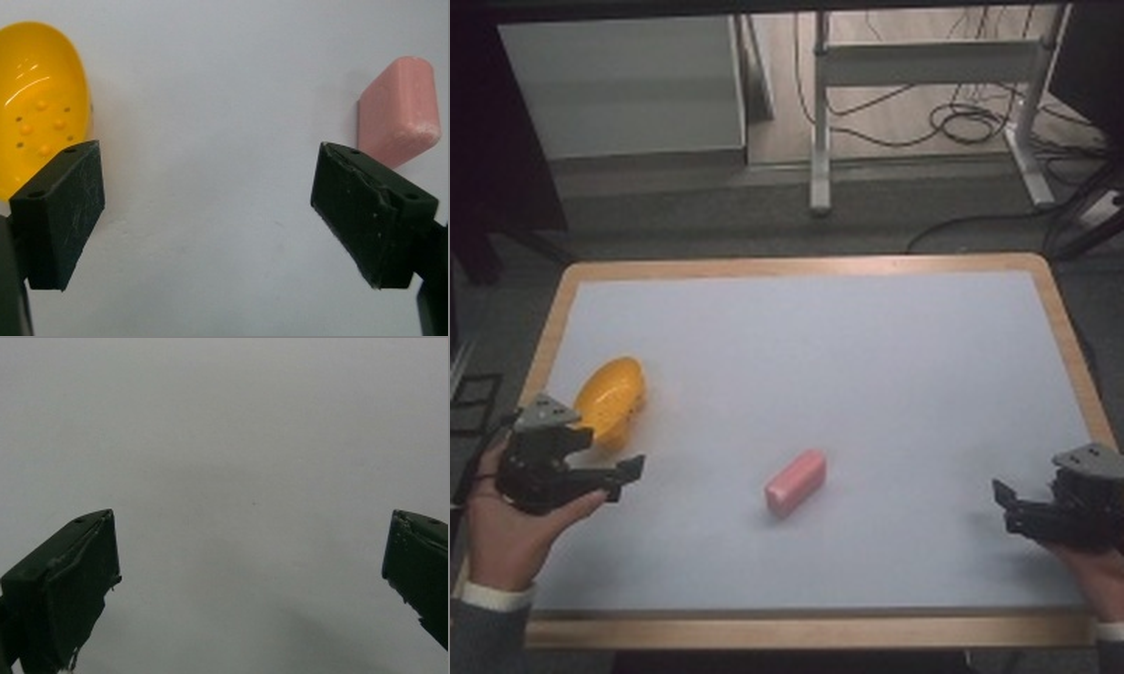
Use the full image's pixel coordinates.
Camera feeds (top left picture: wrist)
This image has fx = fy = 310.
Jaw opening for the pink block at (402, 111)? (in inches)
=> 2.4 in
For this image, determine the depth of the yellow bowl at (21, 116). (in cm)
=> 20.3 cm
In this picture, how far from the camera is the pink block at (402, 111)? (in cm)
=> 20.5 cm
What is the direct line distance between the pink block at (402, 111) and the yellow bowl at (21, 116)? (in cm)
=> 25.8 cm
